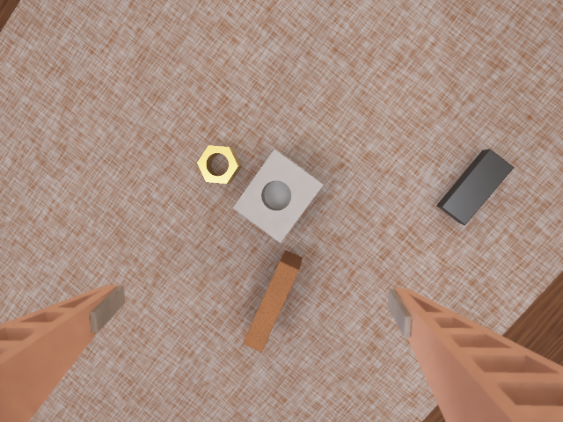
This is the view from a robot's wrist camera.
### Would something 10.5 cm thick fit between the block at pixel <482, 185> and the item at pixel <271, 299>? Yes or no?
yes

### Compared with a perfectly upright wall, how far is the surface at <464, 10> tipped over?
90°

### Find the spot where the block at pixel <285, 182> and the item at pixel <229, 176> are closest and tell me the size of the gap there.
2.6 cm

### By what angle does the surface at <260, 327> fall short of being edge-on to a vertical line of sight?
90°

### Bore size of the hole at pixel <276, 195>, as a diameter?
2.8 cm

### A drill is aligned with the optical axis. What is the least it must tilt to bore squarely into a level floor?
8°

